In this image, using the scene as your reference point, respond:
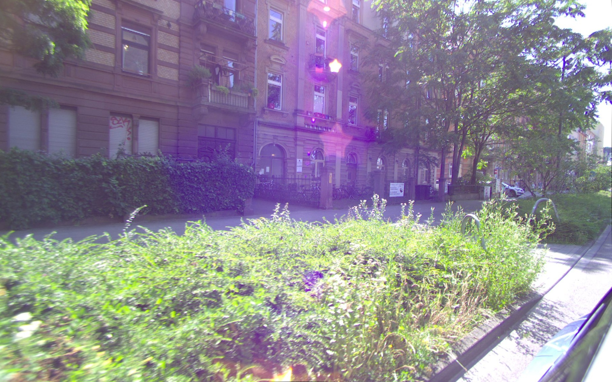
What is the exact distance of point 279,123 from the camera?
1874 cm

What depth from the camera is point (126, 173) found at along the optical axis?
8.23 m

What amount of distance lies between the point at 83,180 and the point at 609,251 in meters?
12.5

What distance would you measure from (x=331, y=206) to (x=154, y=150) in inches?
337

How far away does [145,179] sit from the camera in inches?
338

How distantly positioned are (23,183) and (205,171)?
417 centimetres

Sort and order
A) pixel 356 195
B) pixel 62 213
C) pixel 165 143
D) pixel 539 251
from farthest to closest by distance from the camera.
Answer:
1. pixel 356 195
2. pixel 165 143
3. pixel 62 213
4. pixel 539 251

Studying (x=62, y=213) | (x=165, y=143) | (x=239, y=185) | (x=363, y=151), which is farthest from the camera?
(x=363, y=151)

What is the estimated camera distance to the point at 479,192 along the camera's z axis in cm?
2374

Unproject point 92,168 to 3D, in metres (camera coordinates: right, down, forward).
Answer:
(-5.16, -0.45, 7.78)

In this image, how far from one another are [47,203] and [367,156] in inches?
809

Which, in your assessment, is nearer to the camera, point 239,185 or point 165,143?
point 239,185

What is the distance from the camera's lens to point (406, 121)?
18.2 metres

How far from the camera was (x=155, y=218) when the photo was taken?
8882mm

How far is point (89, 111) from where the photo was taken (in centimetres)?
1271

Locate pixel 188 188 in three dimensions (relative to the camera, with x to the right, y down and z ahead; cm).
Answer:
(-335, 4, 937)

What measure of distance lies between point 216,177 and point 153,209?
80.3 inches

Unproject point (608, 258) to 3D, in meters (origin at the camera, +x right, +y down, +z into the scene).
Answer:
(6.30, 1.41, 6.50)

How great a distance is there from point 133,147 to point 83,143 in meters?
1.83

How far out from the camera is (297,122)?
1959 centimetres

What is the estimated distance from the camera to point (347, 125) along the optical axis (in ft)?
75.1

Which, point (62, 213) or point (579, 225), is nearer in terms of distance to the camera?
point (62, 213)

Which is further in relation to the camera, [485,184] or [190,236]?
[485,184]
